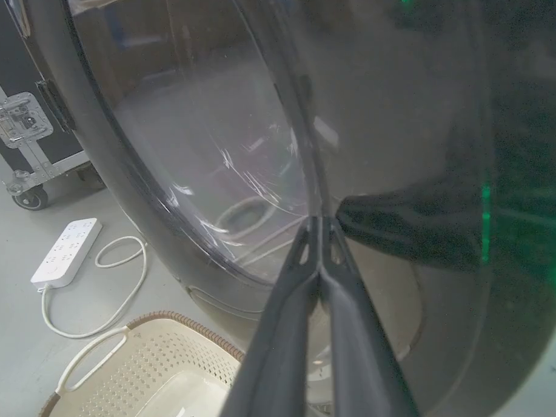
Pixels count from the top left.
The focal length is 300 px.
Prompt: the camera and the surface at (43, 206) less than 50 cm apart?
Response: No.

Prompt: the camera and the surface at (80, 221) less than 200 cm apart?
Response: Yes.

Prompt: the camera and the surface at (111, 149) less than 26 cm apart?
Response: No.

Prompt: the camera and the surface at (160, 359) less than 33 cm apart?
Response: No.

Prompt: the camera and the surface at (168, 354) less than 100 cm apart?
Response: Yes.

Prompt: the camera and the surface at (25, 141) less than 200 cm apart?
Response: Yes.

